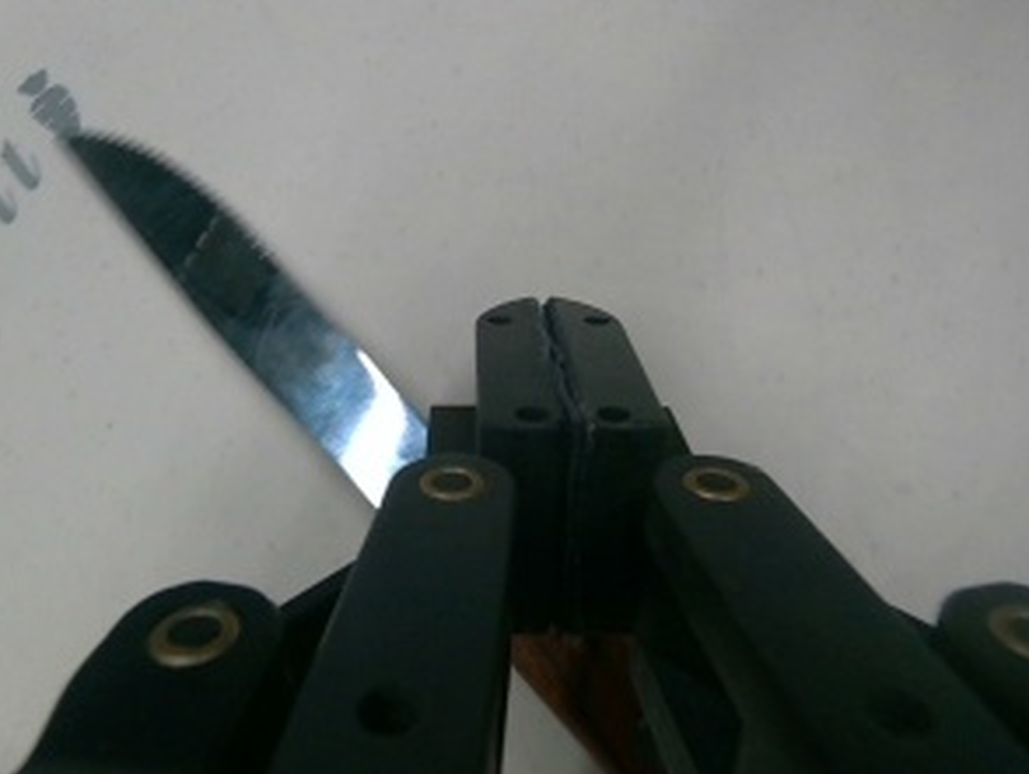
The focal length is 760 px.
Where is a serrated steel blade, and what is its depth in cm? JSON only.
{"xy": [306, 362], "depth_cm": 12.0}
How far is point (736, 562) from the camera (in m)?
0.064
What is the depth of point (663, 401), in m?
0.108
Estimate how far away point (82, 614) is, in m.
0.112
